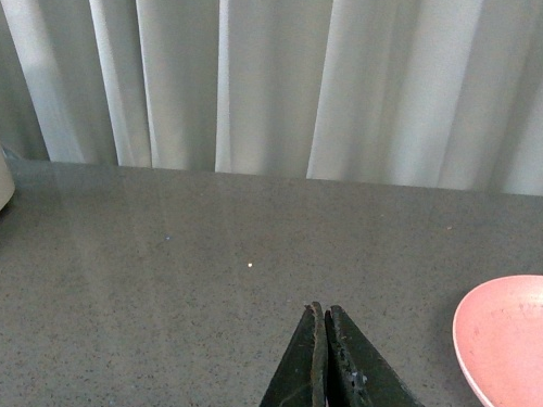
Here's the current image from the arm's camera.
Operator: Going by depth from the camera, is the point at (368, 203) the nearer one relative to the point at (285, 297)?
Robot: No.
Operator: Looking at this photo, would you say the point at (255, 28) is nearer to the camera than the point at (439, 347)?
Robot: No.
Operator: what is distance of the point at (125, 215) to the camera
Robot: Approximately 62.2 centimeters.
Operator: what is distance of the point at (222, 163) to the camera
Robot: Approximately 72.7 centimeters.
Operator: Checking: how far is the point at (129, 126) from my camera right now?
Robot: Approximately 71.3 centimeters.
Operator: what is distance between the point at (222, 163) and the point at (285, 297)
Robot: Approximately 32.9 centimeters.
